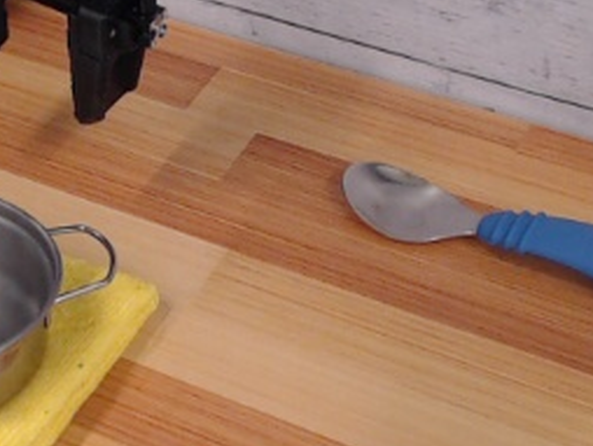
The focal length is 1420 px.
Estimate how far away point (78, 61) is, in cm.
46.0
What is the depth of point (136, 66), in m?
0.483
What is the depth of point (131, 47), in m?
0.479
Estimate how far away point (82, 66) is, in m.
0.461
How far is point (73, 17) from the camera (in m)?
0.447
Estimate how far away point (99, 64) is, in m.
0.455
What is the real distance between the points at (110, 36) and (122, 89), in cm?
4.4
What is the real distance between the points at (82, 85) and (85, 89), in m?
0.002
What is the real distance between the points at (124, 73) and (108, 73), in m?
0.028
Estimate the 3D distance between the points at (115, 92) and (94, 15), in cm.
4.7
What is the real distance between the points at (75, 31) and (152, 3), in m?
0.027
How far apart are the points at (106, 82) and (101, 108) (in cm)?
1.3
